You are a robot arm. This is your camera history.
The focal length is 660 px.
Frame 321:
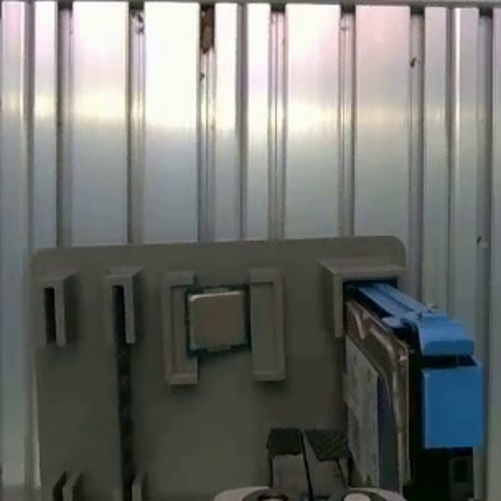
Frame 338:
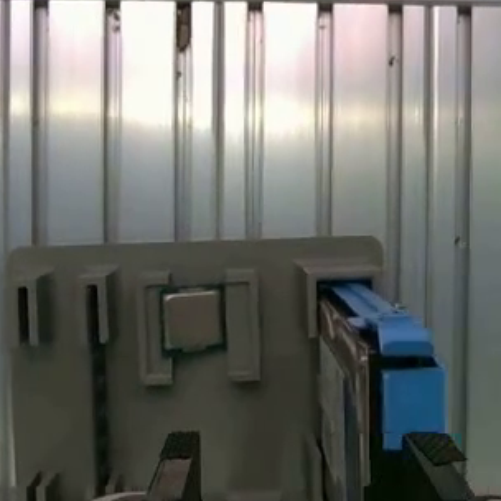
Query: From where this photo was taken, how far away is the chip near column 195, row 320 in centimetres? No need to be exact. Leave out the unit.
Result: 35
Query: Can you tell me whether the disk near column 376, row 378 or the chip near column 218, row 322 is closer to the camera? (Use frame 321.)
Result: disk
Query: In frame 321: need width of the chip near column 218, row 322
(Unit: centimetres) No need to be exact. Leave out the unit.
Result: 3
